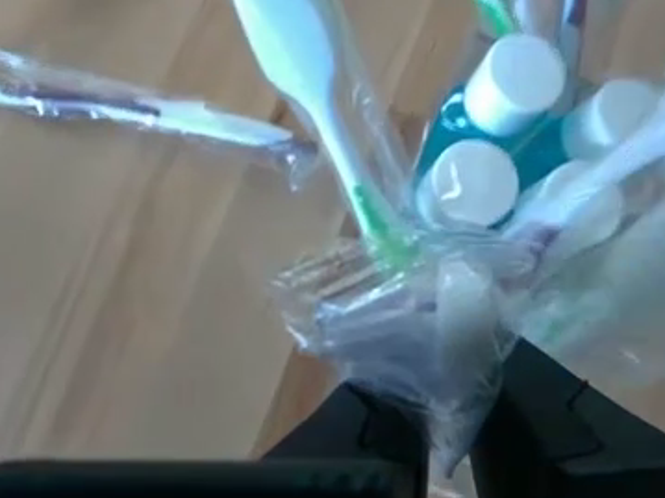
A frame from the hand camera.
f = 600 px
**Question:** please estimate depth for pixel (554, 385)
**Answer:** From the viewpoint of this photo, pixel (554, 385) is 7.3 centimeters away.

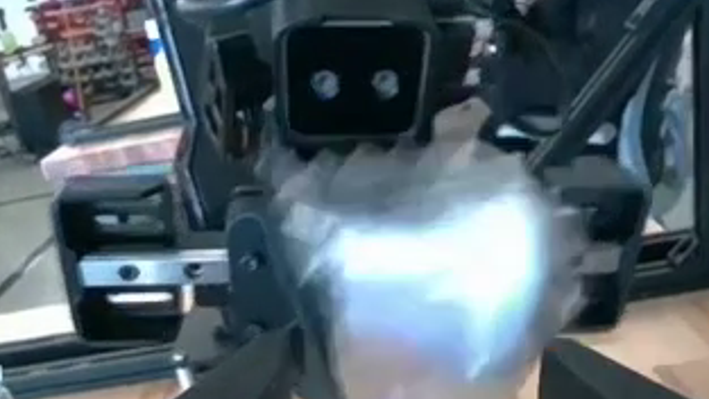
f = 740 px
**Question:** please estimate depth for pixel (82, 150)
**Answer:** From the viewpoint of this photo, pixel (82, 150) is 154.5 centimeters away.

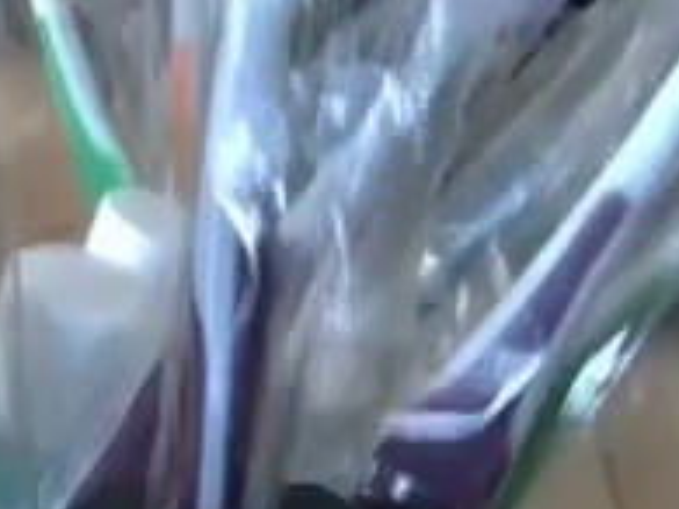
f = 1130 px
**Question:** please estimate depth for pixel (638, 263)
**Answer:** From the viewpoint of this photo, pixel (638, 263) is 11.6 centimeters away.

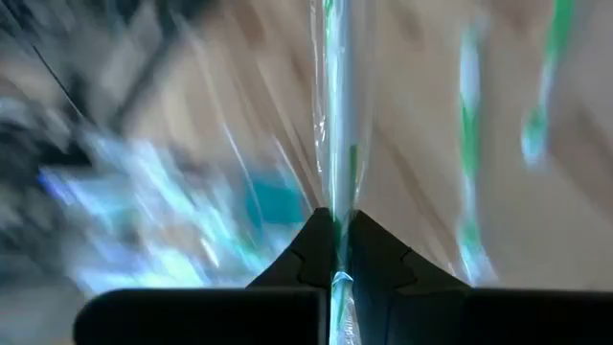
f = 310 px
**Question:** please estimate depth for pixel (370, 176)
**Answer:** From the viewpoint of this photo, pixel (370, 176) is 28.7 centimeters away.

